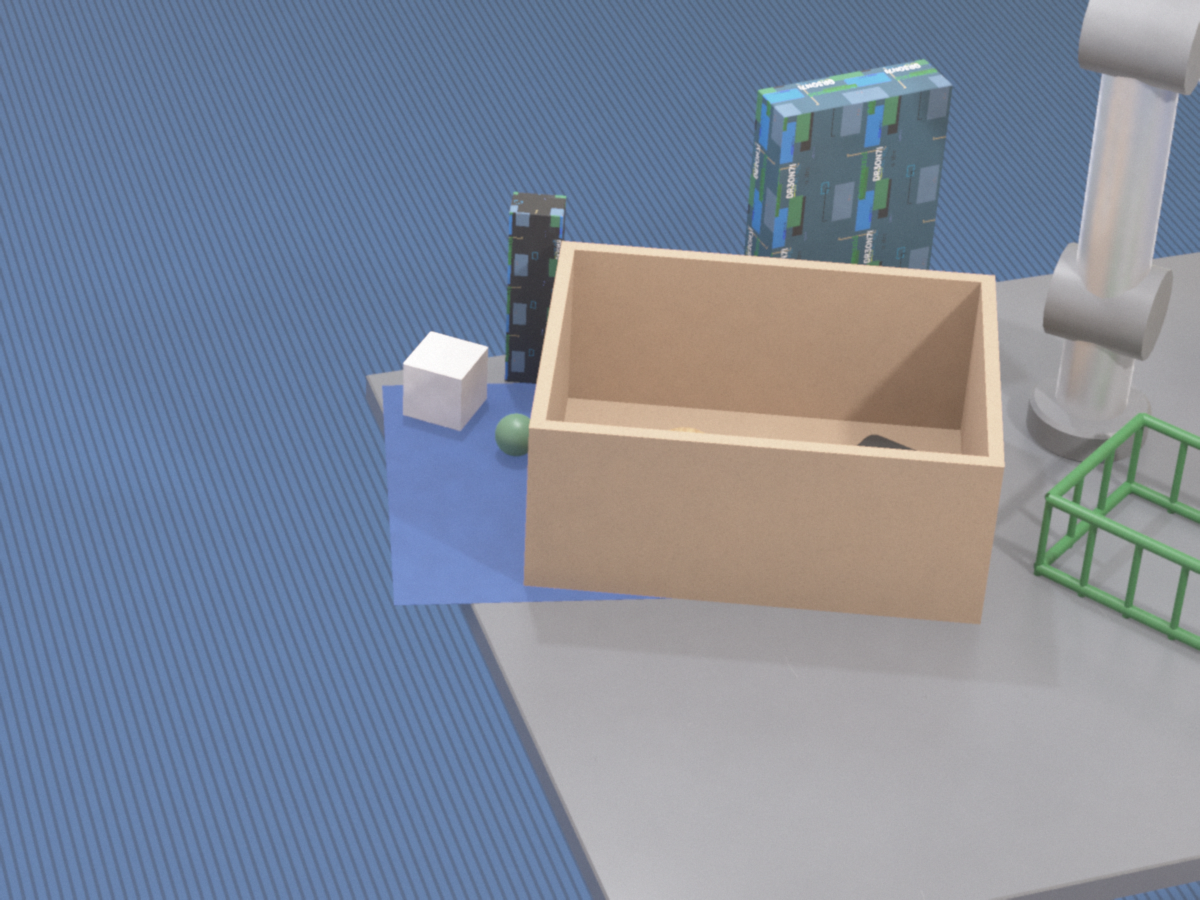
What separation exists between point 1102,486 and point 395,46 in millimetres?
2588

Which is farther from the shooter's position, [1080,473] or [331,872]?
[331,872]

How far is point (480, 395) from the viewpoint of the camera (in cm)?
278.8

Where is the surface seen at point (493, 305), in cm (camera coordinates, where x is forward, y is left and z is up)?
(438.1, 15.9, 21.5)

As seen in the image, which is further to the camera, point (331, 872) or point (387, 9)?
point (387, 9)

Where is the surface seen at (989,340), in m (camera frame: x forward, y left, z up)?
(2.617, -0.346, 0.097)

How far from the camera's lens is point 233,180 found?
182.69 inches

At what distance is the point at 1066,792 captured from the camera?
2.39 meters

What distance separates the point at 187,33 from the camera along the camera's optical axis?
5027 mm

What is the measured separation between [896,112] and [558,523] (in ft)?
1.75

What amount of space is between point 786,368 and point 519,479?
27.8 centimetres

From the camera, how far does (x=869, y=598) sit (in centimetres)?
255.5

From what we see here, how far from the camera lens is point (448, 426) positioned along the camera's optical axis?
276.4 cm

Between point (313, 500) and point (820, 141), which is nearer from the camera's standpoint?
point (820, 141)

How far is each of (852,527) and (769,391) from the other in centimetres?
30.4

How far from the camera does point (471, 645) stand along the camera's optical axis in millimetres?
3740

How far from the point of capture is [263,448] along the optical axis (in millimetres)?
4064
